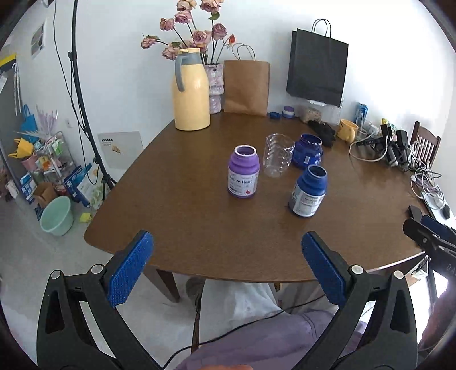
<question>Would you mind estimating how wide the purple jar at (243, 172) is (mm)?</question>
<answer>Looks like 61 mm.</answer>
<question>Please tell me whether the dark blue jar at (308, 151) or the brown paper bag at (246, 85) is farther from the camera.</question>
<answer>The brown paper bag is more distant.</answer>
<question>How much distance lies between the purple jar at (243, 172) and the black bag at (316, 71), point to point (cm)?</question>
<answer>62.9 cm</answer>
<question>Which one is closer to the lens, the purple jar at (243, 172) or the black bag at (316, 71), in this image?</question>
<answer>The purple jar sits closer.</answer>
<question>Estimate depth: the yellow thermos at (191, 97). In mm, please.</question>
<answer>Depth: 551 mm.</answer>
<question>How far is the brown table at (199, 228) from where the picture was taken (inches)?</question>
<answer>The depth is 12.4 in.</answer>
